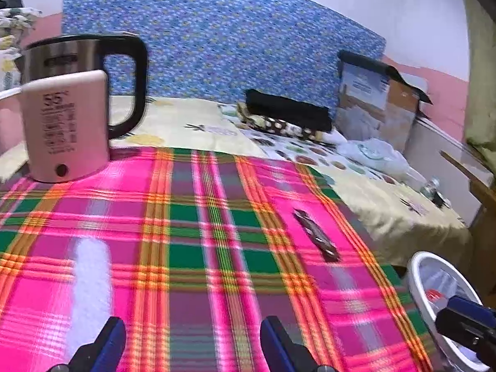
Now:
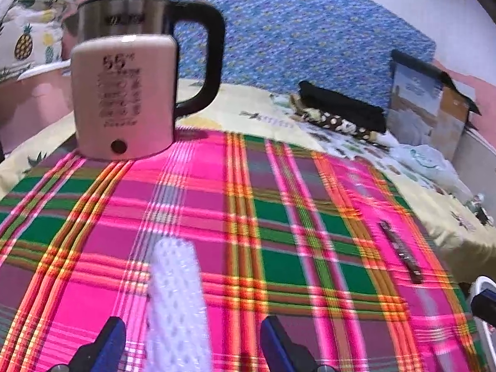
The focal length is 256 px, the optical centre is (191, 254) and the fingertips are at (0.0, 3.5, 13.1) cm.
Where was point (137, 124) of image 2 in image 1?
[75, 149]
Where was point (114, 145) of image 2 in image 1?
[58, 169]
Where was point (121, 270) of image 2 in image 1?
[58, 266]
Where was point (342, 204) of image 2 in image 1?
[257, 200]
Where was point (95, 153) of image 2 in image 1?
[42, 177]
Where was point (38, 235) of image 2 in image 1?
out of view
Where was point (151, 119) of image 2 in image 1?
[87, 144]
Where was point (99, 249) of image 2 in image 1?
[42, 253]
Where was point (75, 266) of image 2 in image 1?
[24, 267]
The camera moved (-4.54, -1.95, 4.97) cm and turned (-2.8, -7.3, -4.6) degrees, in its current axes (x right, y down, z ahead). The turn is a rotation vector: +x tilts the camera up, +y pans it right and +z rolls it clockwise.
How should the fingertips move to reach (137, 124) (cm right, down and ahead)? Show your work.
Same point in image 1: (75, 149)
Lens distortion: too large to triangulate
Depth by eye: about 26.6 cm
Right of the camera: about -6.4 cm
Down from the camera: about -15.3 cm
From the fingertips = (right, down, depth) - fingertips = (-6.4, -15.3, 26.6) - (0.0, 3.5, 13.1) = (-6.4, -18.8, 13.5) cm
Between the fingers? no
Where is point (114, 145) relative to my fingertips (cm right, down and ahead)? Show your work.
Same point in image 1: (58, 169)
Lens distortion: too large to triangulate
Depth by eye: about 27.6 cm
Right of the camera: about -9.2 cm
Down from the camera: about -13.2 cm
From the fingertips = (right, down, depth) - fingertips = (-9.2, -13.2, 27.6) - (0.0, 3.5, 13.1) = (-9.2, -16.7, 14.5) cm
Between the fingers? no
